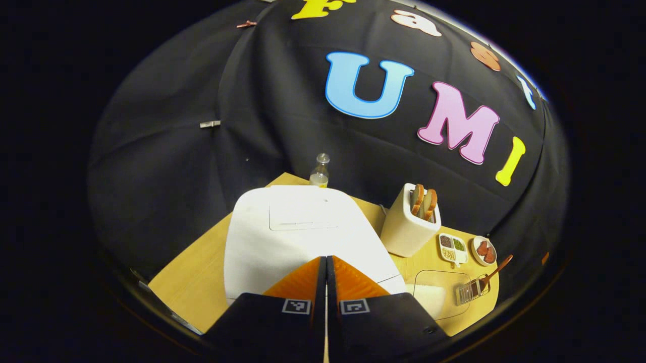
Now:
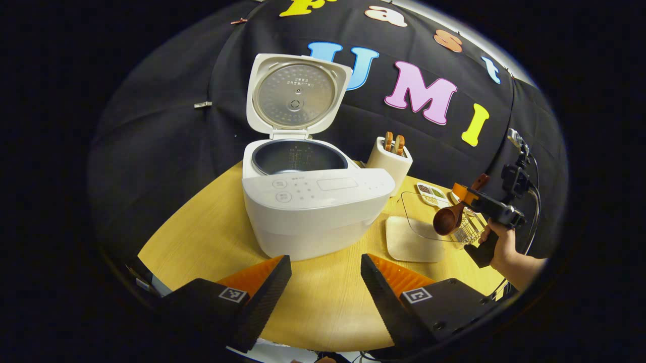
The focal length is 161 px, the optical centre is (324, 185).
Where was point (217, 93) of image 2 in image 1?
[226, 111]
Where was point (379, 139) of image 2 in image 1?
[407, 189]
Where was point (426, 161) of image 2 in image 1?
[454, 202]
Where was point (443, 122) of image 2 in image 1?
[480, 161]
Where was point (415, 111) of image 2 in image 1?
[451, 147]
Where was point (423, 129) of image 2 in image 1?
[457, 170]
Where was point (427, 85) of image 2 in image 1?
[468, 115]
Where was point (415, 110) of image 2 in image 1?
[451, 146]
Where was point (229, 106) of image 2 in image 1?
[239, 127]
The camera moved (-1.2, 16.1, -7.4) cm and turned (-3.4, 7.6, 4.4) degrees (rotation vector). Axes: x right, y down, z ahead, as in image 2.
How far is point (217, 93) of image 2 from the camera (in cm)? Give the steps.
In image 1: (226, 111)
Lens distortion: too large to triangulate
Depth by eye ≈ 56.7 cm
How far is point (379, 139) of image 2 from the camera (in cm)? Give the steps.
In image 1: (407, 189)
Lens distortion: too large to triangulate
Depth by eye ≈ 55.5 cm
